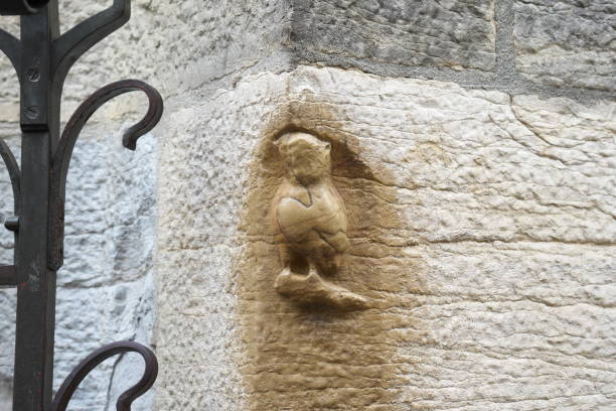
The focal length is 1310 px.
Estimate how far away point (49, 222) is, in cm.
186.6
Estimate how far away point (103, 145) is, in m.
2.56
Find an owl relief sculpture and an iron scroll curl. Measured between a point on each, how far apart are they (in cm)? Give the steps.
Owl relief sculpture: at (310, 225), depth ≈ 200.3 cm
Iron scroll curl: at (72, 138), depth ≈ 190.1 cm
Offset across the image ≈ 36.7 cm
Depth offset = 200.3 − 190.1 = 10.2 cm
Straight-line distance = √(offset across the image² + depth offset²) = √(36.7² + 10.2²) = 38.1 cm
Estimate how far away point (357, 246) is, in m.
2.05
